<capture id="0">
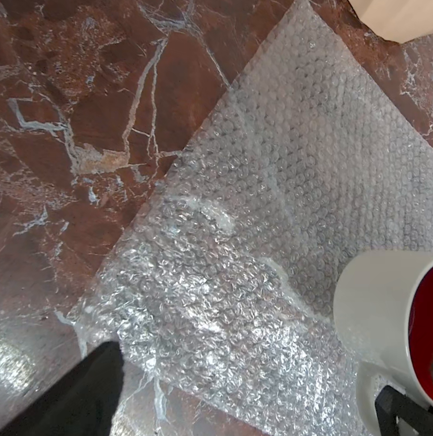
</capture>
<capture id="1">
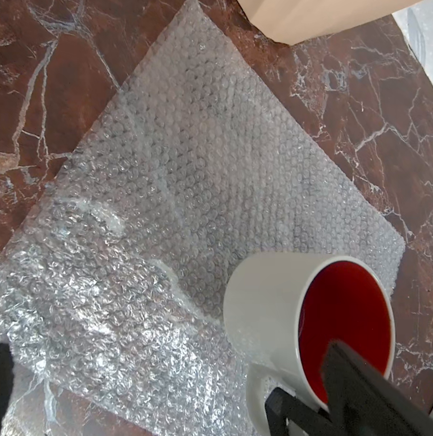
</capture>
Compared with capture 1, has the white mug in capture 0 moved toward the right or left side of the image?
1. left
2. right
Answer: 2
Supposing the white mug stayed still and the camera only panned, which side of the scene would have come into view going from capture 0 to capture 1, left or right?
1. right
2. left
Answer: 1
